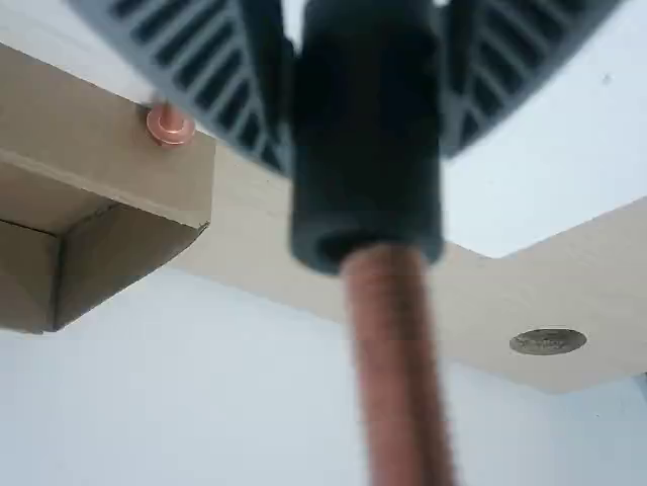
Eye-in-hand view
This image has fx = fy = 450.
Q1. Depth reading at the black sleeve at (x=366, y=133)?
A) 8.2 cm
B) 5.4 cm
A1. A)

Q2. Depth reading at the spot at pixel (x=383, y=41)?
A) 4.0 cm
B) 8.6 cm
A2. B)

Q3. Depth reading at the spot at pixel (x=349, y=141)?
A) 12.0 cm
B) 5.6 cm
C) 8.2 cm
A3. C)

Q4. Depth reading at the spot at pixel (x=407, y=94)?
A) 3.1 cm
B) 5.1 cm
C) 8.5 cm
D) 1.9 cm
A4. C)

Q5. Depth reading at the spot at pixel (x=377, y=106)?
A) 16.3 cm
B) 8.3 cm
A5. B)

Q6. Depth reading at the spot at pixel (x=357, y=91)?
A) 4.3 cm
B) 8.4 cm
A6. B)

